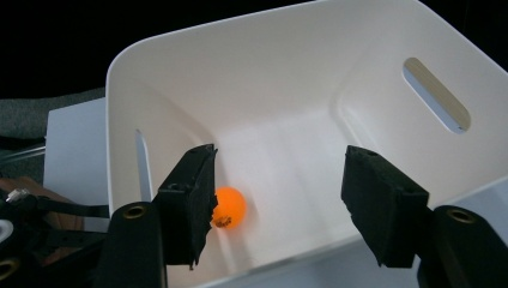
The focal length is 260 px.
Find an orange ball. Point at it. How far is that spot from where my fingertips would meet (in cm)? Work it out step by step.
Where the fingertips would meet: at (274, 159), depth ~ 11.2 cm
Orange ball: at (230, 208), depth ~ 25.9 cm
Ahead = object depth - fingertip depth = 25.9 - 11.2 = 14.7 cm
Right of the fingertips ~ -3.2 cm
Down from the fingertips ~ 5.7 cm
Distance = sqrt(ahead**2 + right**2 + down**2) = sqrt(14.7**2 + (-3.2)**2 + 5.7**2) = 16.1 cm
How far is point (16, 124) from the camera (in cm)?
116.2
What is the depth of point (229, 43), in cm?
22.5
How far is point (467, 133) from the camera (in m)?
0.205
